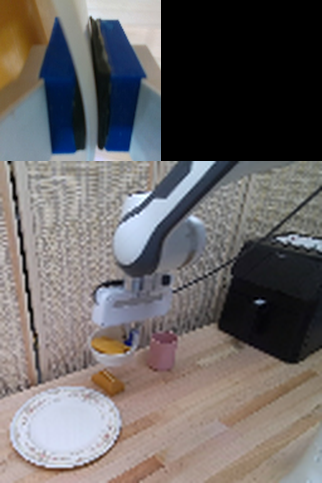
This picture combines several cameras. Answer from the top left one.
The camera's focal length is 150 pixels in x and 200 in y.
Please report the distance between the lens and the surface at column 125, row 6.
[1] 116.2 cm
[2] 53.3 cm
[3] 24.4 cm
3
